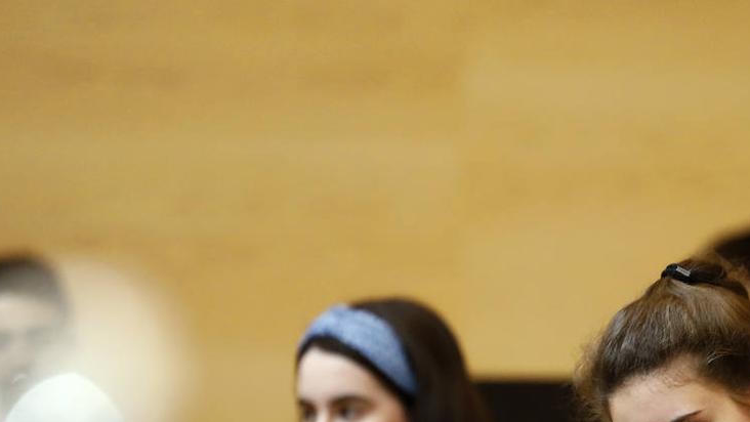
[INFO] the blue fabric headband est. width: 0.05 m.
